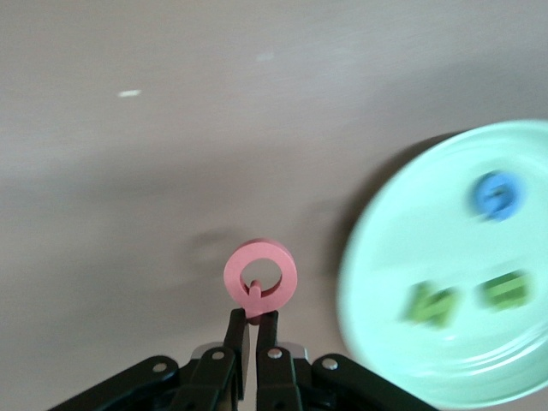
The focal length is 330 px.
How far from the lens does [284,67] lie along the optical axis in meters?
0.196

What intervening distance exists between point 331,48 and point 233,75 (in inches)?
2.39

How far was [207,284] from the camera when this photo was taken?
0.224m

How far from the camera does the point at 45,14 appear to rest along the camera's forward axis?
18.0cm

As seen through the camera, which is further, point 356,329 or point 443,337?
point 443,337

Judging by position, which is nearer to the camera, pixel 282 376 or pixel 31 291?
pixel 282 376

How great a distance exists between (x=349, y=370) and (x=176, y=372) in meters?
0.057

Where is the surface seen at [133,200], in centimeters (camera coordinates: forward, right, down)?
(20.7, -9.0, -0.4)

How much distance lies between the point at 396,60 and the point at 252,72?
88mm

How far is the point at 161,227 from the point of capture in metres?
0.212

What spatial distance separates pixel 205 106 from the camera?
0.198 m

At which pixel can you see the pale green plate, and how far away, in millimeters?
(385,282), 228 millimeters

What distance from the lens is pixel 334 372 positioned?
4.08 inches

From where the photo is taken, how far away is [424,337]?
0.240 m

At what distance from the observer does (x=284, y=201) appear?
8.43 inches

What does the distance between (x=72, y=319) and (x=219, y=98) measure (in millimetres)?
178

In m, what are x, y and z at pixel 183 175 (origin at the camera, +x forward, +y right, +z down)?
(0.206, -0.057, -0.019)

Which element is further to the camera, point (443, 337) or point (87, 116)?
point (443, 337)
